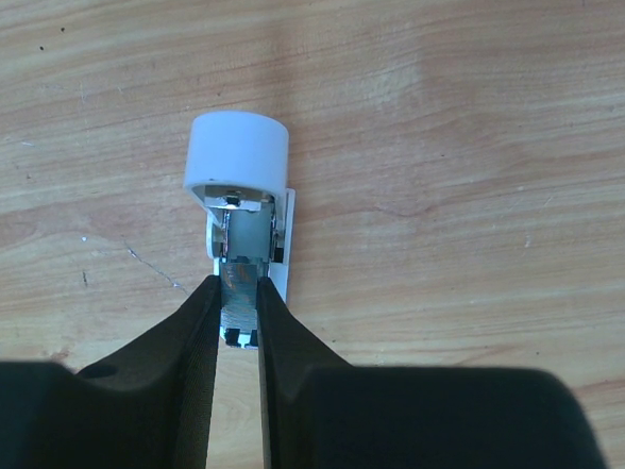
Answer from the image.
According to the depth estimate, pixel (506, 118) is 0.158 metres from the camera.
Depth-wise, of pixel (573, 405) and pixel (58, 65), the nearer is pixel (573, 405).
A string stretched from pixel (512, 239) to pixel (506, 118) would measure 0.044 metres.
